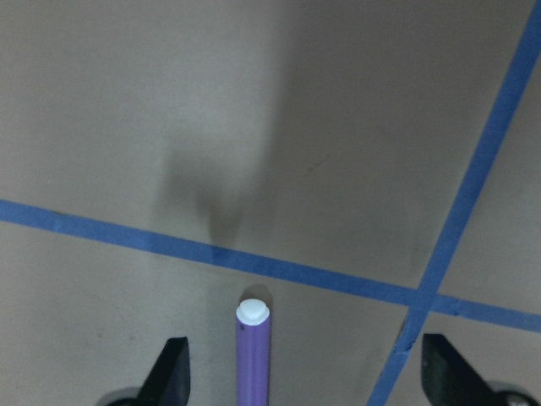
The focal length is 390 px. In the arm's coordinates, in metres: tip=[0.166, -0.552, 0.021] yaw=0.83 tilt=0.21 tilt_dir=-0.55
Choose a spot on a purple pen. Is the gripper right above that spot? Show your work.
Purple pen: at (252, 312)
Where the gripper would land: (296, 304)
Gap right in the image ≈ -0.021 m
Gap up in the image ≈ 0.002 m
Image right, in the arm's axes = (cos(yaw), sin(yaw)) = (cos(0.83), sin(0.83)) = (0.675, 0.738)
Image up, in the arm's axes = (-sin(yaw), cos(yaw)) = (-0.738, 0.675)
Move = gap right · image right + gap up · image up = -0.021 · (0.675, 0.738) + 0.002 · (-0.738, 0.675) = (-0.016, -0.014) m
Goal = tip + move = (0.166, -0.552) + (-0.016, -0.014) = (0.150, -0.566) m
Length of the move = √((-0.016)² + (-0.014)²) = 0.021 m
Lined up (within 0.02 m)? 0.021 ≥ 0.02, so no
